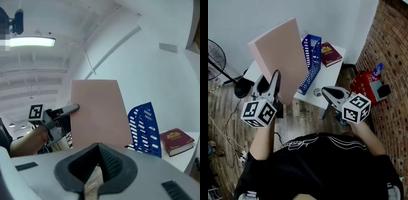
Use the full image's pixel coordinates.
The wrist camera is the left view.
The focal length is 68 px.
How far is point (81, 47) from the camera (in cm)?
159.5
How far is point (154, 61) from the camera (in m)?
0.63
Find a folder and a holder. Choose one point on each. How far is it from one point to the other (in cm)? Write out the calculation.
Folder: at (97, 112), depth ≈ 25.8 cm
Holder: at (146, 126), depth ≈ 25.3 cm
Offset across the image ≈ 21.7 cm
Depth offset = 25.8 − 25.3 = 0.5 cm
Total distance = √(offset across the image² + depth offset²) = √(21.7² + 0.5²) = 21.7 cm
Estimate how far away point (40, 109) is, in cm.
19.2
